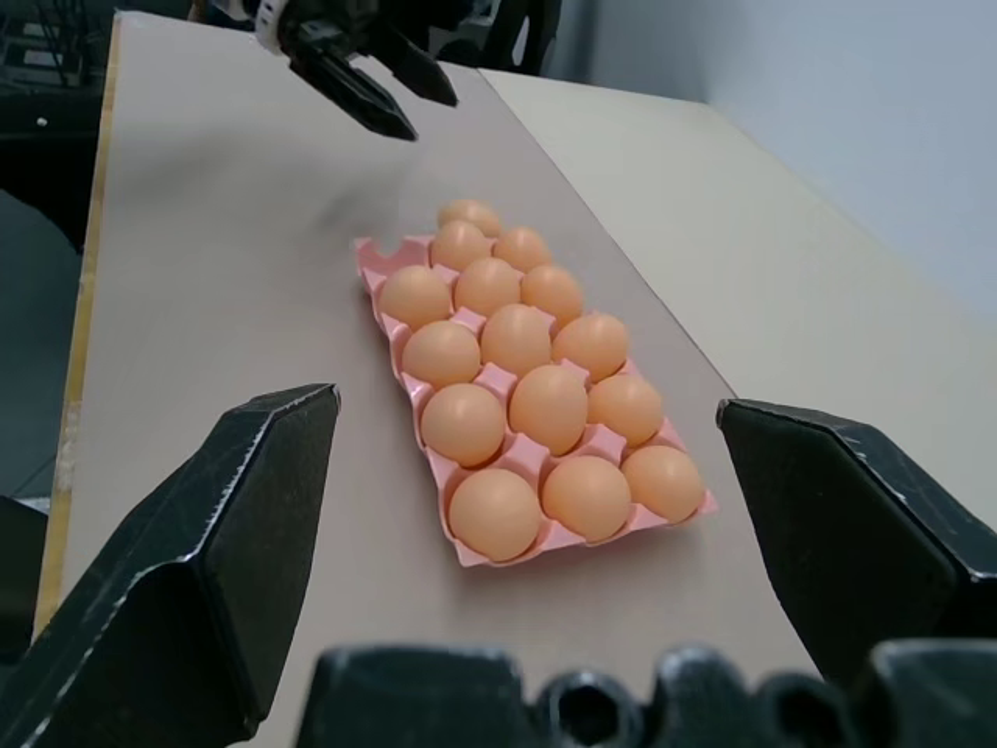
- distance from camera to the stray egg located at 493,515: 24.8 cm.
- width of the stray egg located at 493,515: 3.7 cm.
